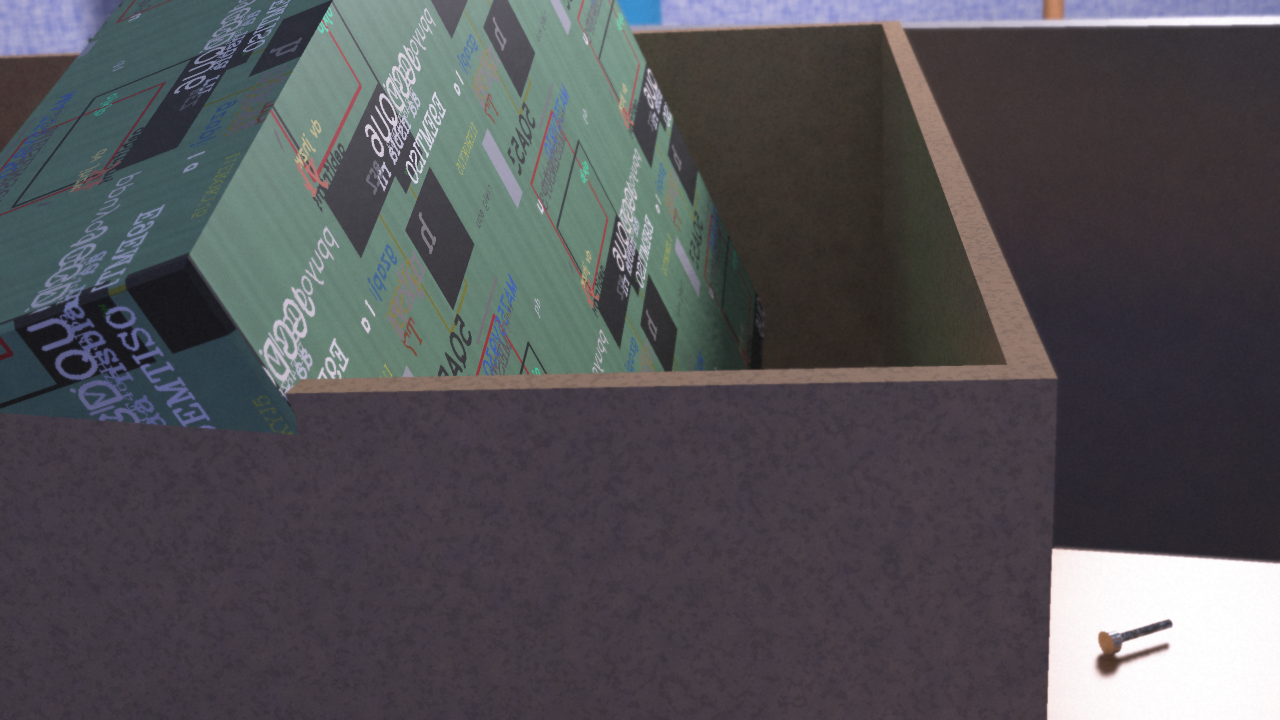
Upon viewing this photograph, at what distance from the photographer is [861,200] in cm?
49.4

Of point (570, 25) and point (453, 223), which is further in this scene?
point (570, 25)

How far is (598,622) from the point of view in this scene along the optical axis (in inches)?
8.42

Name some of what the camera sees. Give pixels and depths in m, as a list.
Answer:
- bolt (1116, 639): 0.475 m

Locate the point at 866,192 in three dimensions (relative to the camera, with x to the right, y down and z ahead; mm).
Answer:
(65, -48, 493)

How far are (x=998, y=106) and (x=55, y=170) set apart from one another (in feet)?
1.933

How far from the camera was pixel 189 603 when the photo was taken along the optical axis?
21.8 cm

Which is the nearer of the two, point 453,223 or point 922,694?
point 922,694

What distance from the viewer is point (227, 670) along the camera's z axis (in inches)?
8.68

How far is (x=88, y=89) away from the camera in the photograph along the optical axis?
0.888ft

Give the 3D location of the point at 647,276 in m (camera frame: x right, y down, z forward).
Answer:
(0.002, -0.017, 0.358)

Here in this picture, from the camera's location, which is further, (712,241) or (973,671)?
(712,241)

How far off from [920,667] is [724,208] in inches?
11.70

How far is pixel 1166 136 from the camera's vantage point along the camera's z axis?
2.484 feet

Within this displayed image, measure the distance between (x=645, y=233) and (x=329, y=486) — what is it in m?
0.165

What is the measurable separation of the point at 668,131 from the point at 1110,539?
493 millimetres

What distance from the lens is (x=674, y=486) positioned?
0.207 meters

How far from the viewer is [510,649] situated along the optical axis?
0.709ft
